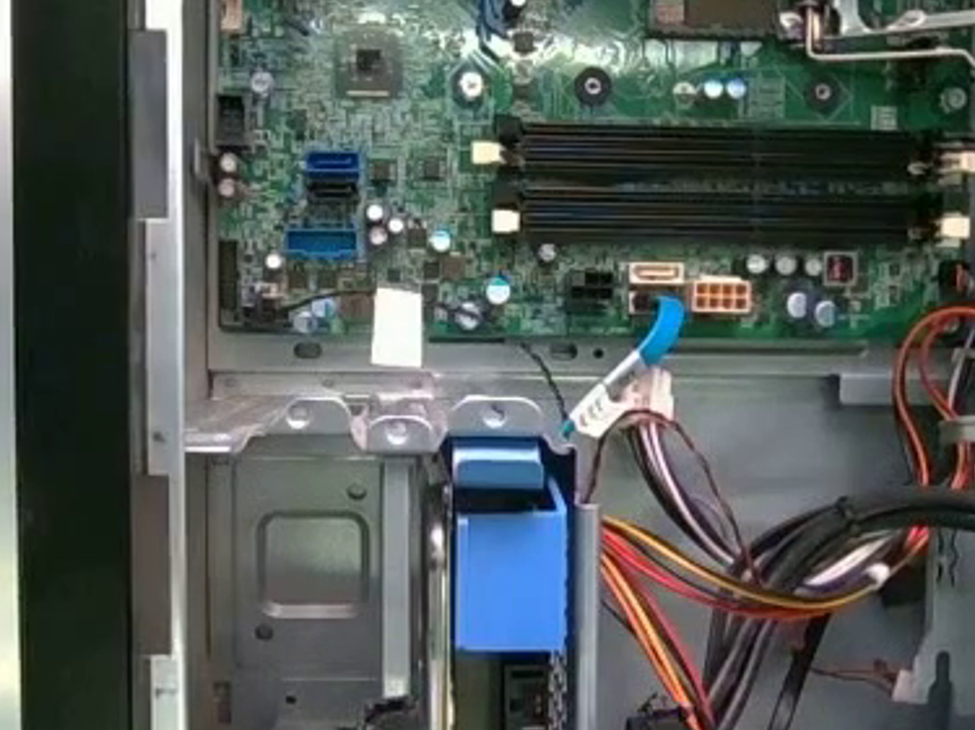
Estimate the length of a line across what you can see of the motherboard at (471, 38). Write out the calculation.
Real span ≈ 23.4 cm
Endpoints: (213, 35), (949, 44)
Span in the image = √((949 − 213)² + (44 − 35)²) = 736 px
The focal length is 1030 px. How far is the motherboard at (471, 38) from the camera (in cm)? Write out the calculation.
Depth = focal length × real span / span in the image = 1030 × 23.4 / 736 = 32.7 cm
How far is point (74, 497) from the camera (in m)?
0.173
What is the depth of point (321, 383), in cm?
33.9
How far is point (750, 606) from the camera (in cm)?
28.3
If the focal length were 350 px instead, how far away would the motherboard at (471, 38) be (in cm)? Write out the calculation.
Depth = focal length × real span / span in the image = 350 × 23.4 / 736 = 11.1 cm
